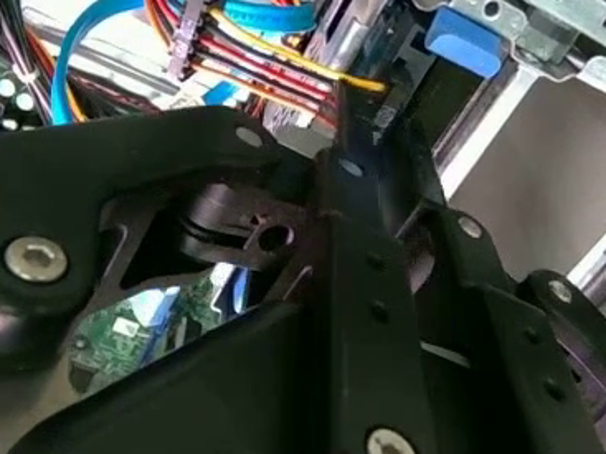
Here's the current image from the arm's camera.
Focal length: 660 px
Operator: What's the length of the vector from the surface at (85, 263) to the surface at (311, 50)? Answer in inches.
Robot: about 5.3 in
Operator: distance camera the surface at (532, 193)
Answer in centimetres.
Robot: about 23.6 cm
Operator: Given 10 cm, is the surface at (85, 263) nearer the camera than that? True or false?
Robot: true
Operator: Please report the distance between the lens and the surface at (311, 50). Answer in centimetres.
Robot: about 19.3 cm
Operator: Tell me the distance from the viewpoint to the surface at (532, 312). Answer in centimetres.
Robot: about 10.0 cm
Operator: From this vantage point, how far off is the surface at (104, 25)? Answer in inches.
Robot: about 11.6 in
